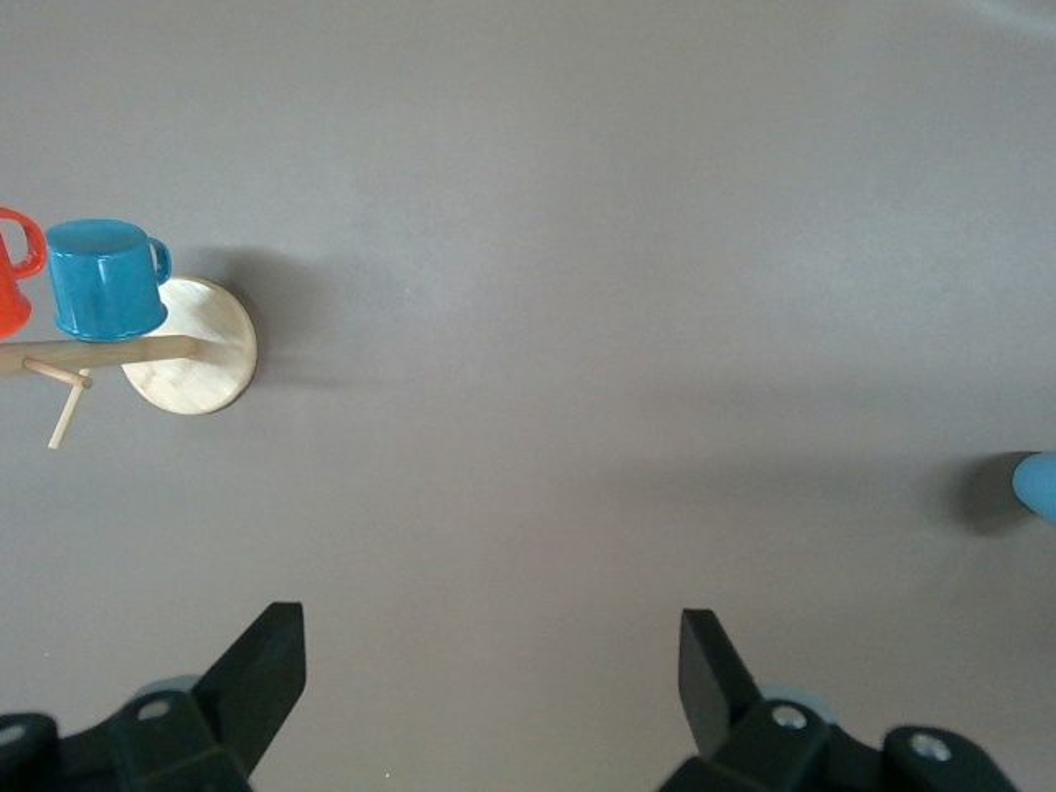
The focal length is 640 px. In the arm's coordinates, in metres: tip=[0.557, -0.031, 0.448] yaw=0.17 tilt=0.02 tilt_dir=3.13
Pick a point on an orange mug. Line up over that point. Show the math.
Orange mug: pixel (17, 309)
Spot straight below the gripper: (534, 428)
Gap right in the picture ≈ -0.290 m
Gap up in the picture ≈ 0.106 m
Picture right, in the arm's axes = (cos(yaw), sin(yaw)) = (cos(0.17), sin(0.17)) = (0.986, 0.169)
Picture up, in the arm's axes = (-sin(yaw), cos(yaw)) = (-0.169, 0.986)
Move = gap right × picture right + gap up × picture up = -0.290 × (0.986, 0.169) + 0.106 × (-0.169, 0.986) = (-0.304, 0.056) m
Goal = tip + move = (0.557, -0.031) + (-0.304, 0.056) = (0.253, 0.025) m
Length of the move = √((-0.304)² + 0.056²) = 0.309 m
Lined up to begin with (within 0.02 m)? 0.309 ≥ 0.02, so no
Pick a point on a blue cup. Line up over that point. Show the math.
Blue cup: pixel (104, 271)
Spot straight below the gripper: (534, 428)
Gap right in the picture ≈ -0.296 m
Gap up in the picture ≈ 0.137 m
Picture right, in the arm's axes = (cos(yaw), sin(yaw)) = (cos(0.17), sin(0.17)) = (0.986, 0.169)
Picture up, in the arm's axes = (-sin(yaw), cos(yaw)) = (-0.169, 0.986)
Move = gap right × picture right + gap up × picture up = -0.296 × (0.986, 0.169) + 0.137 × (-0.169, 0.986) = (-0.315, 0.085) m
Goal = tip + move = (0.557, -0.031) + (-0.315, 0.085) = (0.242, 0.054) m
Length of the move = √((-0.315)² + 0.085²) = 0.326 m
Lined up to begin with (within 0.02 m)? 0.326 ≥ 0.02, so no
